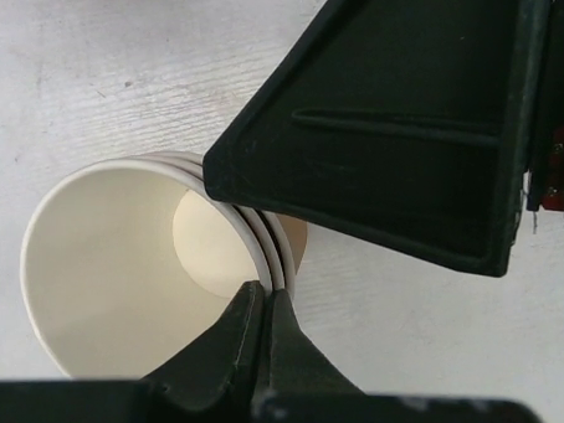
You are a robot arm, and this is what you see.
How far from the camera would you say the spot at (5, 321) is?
0.276 metres
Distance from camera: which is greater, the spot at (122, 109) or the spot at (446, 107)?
the spot at (122, 109)
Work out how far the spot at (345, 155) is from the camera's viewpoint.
0.112 metres
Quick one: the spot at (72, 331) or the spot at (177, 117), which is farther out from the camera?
the spot at (177, 117)
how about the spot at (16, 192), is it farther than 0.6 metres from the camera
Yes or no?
no
